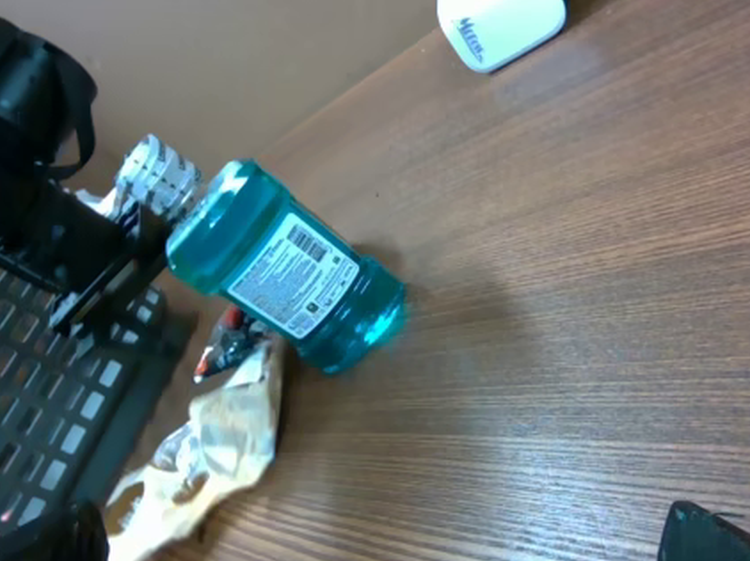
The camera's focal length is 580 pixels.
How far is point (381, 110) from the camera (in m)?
0.589
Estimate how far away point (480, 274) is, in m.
0.328
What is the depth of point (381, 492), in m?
0.289
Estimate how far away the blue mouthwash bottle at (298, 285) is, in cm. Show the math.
Actual span ≈ 13.4 cm
Opposite edges: (197, 204), (374, 346)
Span in the image = √((374 - 197)² + (346 - 204)²) = 227 px
Distance = focal length × actual span / span in the image = 580 × 13.4 / 227 = 34.2 cm
